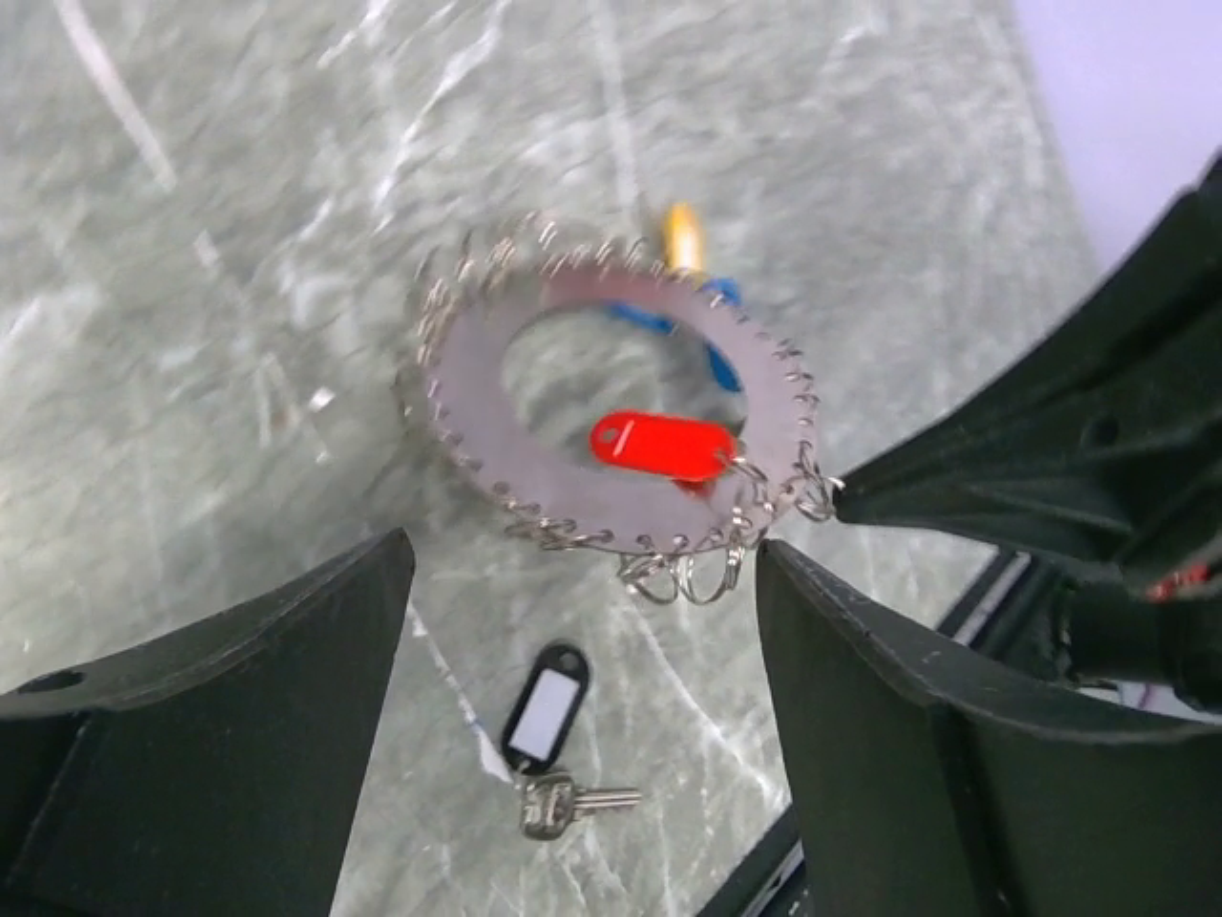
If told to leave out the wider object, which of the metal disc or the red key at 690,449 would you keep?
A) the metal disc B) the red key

B

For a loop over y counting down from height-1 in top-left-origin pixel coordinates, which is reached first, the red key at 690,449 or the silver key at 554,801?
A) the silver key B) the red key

A

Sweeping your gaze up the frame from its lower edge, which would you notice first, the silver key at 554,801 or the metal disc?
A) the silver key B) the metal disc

A

